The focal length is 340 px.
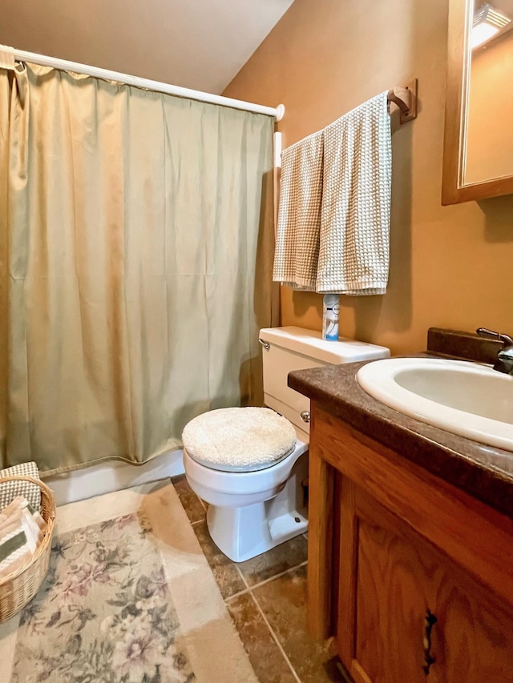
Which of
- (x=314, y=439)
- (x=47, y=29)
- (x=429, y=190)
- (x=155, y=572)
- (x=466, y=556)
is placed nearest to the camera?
(x=466, y=556)

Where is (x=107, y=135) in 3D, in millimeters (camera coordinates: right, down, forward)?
(-599, -829, 1389)

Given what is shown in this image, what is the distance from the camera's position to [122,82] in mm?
1374

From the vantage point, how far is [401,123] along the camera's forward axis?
3.43 ft

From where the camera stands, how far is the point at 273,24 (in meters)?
1.58

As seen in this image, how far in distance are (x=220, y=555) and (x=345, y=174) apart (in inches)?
54.8

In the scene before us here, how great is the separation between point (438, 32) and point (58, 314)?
1.55 meters

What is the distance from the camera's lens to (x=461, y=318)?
93cm

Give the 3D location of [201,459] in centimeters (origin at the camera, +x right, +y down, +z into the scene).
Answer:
(-18, 38, 110)

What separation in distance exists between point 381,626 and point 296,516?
2.48 feet

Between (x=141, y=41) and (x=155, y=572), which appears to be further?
(x=141, y=41)

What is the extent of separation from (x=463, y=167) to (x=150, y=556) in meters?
1.55

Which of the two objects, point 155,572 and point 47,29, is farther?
point 47,29

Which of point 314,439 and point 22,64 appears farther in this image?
point 22,64

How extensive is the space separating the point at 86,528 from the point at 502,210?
1755mm

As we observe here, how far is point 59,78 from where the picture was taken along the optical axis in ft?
4.25

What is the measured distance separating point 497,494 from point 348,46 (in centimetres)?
146

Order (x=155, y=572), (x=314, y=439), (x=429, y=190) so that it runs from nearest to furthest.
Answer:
1. (x=314, y=439)
2. (x=429, y=190)
3. (x=155, y=572)

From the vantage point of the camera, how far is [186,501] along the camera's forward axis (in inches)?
61.0

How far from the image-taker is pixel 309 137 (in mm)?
1301

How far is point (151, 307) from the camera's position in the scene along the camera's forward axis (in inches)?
60.6

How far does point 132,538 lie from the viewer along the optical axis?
133 cm

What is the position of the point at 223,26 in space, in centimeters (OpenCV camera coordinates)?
(-15, -146, 159)
